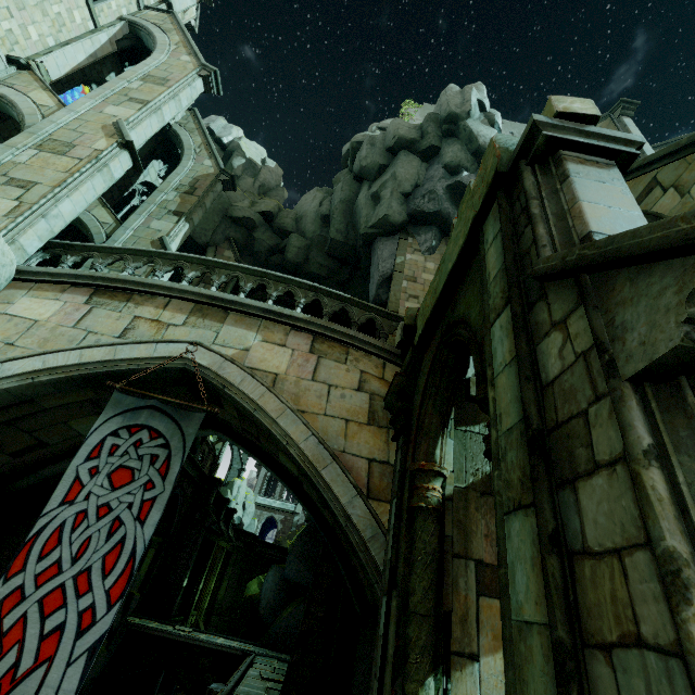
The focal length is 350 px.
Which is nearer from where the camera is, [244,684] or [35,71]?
[244,684]

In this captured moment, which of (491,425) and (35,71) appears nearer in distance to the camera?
(491,425)

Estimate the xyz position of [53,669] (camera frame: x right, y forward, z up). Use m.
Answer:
(-3.51, 4.15, -3.85)

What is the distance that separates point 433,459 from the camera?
464cm

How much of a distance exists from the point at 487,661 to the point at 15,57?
2043 cm

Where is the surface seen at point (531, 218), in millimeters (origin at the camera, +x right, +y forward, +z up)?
(1401, 2645, 979)

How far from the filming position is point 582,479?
5.14 feet

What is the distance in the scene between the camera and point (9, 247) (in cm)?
709

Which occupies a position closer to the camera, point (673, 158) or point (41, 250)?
point (673, 158)

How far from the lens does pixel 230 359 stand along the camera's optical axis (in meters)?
6.75

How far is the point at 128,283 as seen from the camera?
25.0 feet

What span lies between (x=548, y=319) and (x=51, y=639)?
654 cm

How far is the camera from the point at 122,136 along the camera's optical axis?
10.1 m

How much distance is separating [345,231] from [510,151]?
17.8m

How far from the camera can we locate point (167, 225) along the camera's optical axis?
1454cm

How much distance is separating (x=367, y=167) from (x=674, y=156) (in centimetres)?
1608

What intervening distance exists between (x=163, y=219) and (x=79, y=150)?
5141mm

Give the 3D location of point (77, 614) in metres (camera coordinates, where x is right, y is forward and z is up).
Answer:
(-3.48, 4.48, -3.44)

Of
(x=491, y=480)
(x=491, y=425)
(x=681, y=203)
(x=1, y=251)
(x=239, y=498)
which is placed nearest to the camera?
(x=491, y=425)

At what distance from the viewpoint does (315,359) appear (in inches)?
283

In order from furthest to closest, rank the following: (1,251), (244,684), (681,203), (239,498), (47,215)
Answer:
1. (239,498)
2. (244,684)
3. (47,215)
4. (1,251)
5. (681,203)

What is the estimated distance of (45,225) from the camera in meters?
8.12

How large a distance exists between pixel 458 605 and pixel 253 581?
140 ft
